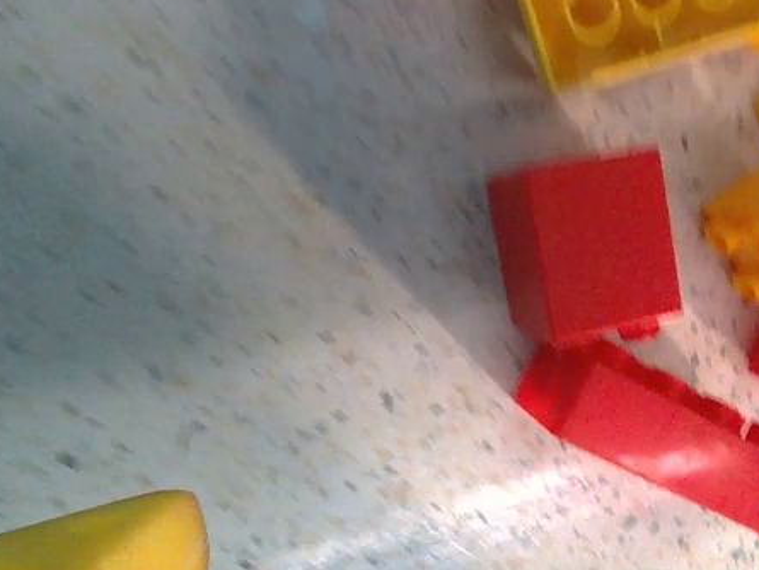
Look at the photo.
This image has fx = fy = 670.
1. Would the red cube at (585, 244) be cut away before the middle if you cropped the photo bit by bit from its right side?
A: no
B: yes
B: yes
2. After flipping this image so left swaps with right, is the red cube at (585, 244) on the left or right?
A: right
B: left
B: left
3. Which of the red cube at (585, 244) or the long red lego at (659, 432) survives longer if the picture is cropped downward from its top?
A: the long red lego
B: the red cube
A: the long red lego
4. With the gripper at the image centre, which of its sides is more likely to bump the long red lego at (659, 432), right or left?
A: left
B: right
B: right
